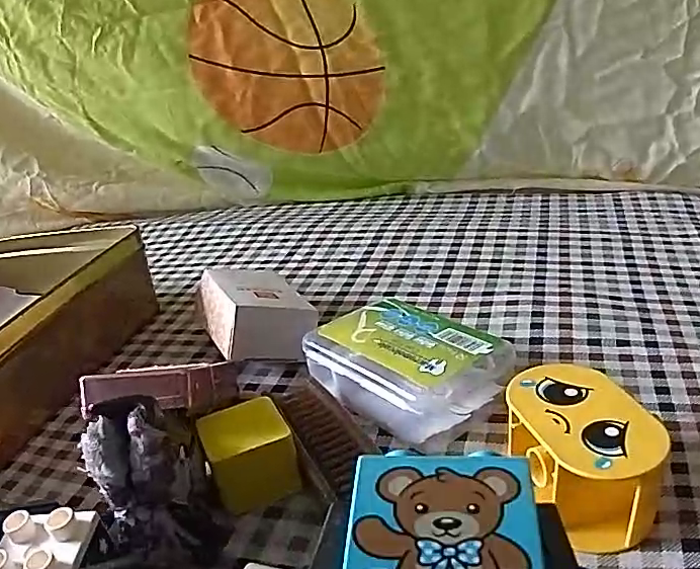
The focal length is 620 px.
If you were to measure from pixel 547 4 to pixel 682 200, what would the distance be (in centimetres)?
17.9

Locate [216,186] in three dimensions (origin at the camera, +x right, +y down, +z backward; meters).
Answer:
(-0.118, -0.087, -0.535)

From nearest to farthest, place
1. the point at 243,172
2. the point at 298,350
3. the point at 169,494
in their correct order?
the point at 169,494 < the point at 298,350 < the point at 243,172

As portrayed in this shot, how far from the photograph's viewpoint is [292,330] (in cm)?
27.6

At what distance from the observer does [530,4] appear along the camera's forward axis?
1.331ft

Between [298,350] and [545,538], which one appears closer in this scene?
[545,538]

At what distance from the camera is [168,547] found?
15.7 centimetres

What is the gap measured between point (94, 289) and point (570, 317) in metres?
0.243

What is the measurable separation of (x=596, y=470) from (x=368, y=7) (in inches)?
14.90

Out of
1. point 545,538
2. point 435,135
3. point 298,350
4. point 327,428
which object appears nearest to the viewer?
point 545,538

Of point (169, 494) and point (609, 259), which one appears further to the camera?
point (609, 259)

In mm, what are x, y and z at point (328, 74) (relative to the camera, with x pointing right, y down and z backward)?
(-19, -158, -451)

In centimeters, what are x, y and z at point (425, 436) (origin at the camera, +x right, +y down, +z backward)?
(2.6, 5.4, -21.6)

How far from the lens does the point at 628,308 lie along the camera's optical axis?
29.2 centimetres

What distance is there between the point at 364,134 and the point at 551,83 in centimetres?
14.5

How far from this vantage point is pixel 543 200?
0.460 meters

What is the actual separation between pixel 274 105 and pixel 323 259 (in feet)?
0.467

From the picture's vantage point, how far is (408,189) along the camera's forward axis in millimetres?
496

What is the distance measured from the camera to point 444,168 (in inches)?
18.69

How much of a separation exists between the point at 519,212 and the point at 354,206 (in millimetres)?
136

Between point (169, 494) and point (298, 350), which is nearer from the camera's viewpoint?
point (169, 494)

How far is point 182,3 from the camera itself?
44.4 centimetres

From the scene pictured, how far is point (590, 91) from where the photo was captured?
0.423m
